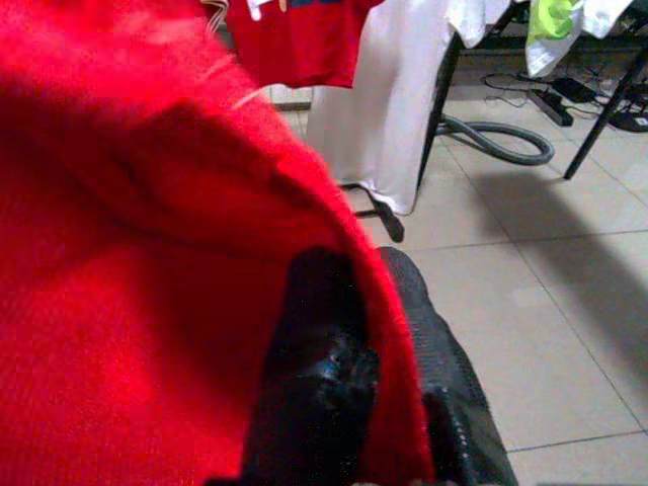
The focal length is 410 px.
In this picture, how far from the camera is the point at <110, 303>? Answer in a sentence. The camera sees the point at <110, 303> at a depth of 10.2 cm.
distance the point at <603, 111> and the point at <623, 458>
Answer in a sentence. The point at <603, 111> and the point at <623, 458> sit about 85.5 cm from each other.
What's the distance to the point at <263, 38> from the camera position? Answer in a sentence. Measured from the camera, the point at <263, 38> is 87.2 cm away.
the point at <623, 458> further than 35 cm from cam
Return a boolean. True
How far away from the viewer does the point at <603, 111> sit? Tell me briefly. The point at <603, 111> is at a depth of 109.7 cm.
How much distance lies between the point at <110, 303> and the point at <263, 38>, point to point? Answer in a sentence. The estimated distance from the point at <263, 38> to the point at <110, 303> is 89.4 cm.
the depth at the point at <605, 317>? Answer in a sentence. The point at <605, 317> appears at a camera distance of 91.6 cm.
